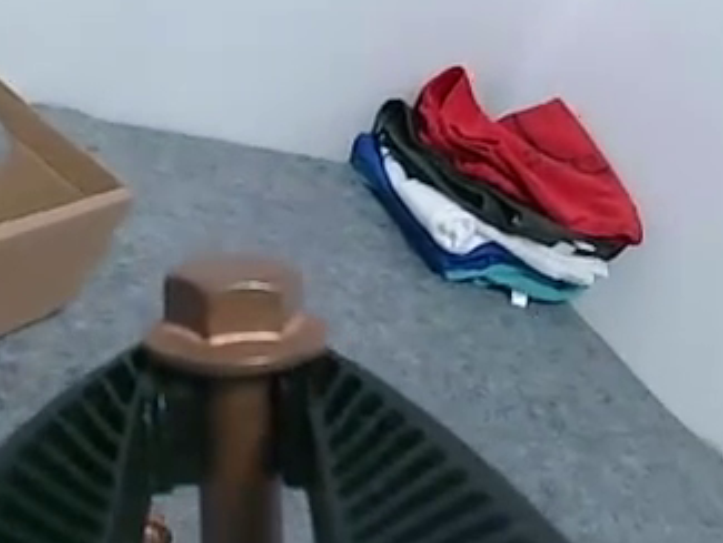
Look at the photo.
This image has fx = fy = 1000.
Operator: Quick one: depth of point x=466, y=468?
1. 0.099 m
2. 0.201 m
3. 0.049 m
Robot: 1.
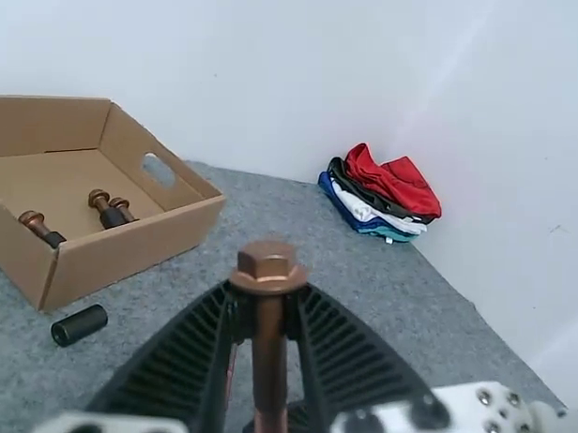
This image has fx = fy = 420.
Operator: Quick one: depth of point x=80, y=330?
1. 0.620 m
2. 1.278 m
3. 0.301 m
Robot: 3.
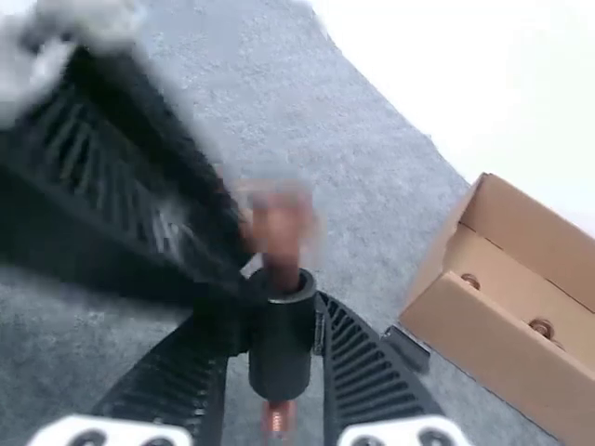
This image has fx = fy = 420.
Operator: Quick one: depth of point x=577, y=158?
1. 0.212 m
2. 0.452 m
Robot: 2.
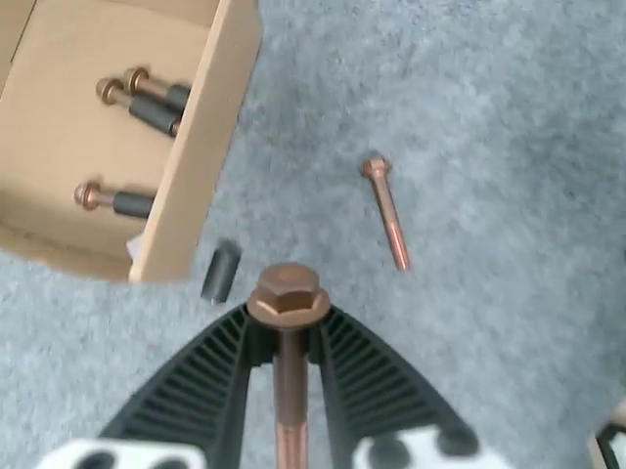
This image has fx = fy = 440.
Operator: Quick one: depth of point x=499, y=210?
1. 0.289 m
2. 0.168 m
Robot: 1.
